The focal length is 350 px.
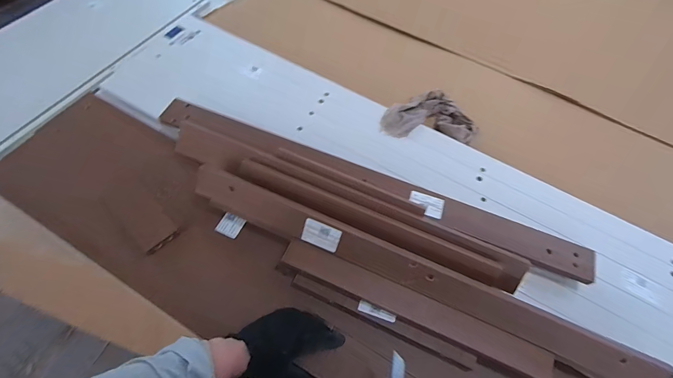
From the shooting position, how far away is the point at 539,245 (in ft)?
1.972

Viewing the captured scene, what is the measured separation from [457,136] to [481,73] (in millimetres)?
905

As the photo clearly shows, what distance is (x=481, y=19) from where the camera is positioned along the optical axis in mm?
1407

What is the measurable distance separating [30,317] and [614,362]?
64.44 inches

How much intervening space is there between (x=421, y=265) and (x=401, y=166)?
0.246 meters

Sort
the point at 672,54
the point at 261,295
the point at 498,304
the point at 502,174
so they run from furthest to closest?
the point at 672,54
the point at 502,174
the point at 261,295
the point at 498,304

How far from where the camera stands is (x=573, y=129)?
4.634 feet

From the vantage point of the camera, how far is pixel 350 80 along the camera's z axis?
1494mm

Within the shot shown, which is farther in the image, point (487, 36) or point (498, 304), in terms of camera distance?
point (487, 36)

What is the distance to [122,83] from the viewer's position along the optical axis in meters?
0.791

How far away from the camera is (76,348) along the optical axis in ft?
4.114

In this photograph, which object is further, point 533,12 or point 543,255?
point 533,12

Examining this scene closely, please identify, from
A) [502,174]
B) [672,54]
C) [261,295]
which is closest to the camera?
[261,295]

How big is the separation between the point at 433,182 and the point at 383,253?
0.231m

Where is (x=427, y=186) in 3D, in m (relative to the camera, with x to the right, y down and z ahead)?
(0.186, -0.006, 0.710)

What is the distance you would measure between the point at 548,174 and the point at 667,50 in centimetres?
57.5

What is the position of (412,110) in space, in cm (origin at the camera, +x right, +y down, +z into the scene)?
(17.2, -17.9, 79.2)

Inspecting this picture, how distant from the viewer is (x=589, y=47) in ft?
4.421

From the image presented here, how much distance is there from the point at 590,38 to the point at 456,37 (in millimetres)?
488

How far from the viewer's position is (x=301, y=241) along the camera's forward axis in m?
0.573

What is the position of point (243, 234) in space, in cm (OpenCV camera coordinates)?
(-16.6, 8.2, 62.1)

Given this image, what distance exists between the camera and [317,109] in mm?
770

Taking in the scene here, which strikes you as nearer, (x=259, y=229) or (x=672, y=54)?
(x=259, y=229)
